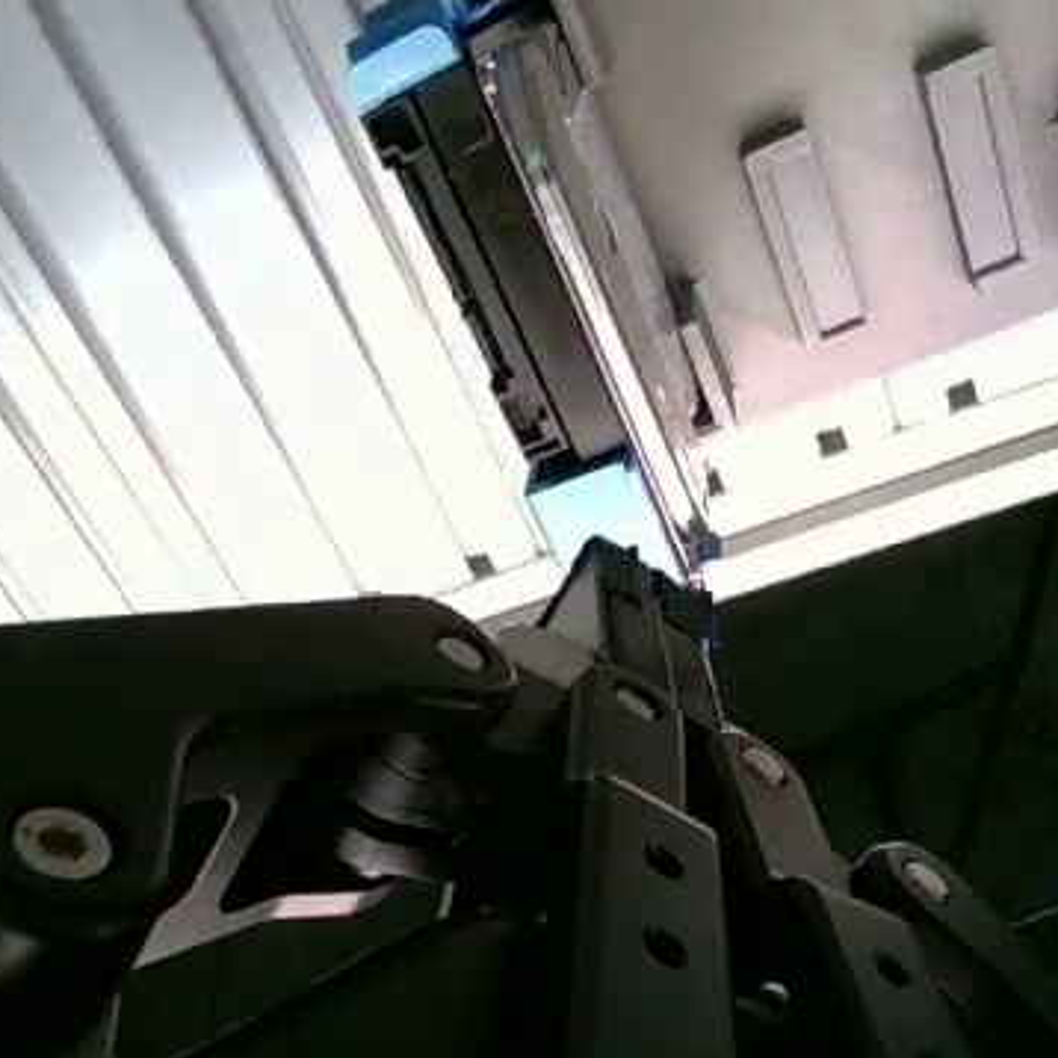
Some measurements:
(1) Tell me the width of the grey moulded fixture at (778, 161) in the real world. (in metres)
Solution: 0.019 m
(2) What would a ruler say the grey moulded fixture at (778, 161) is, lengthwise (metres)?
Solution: 0.057 m
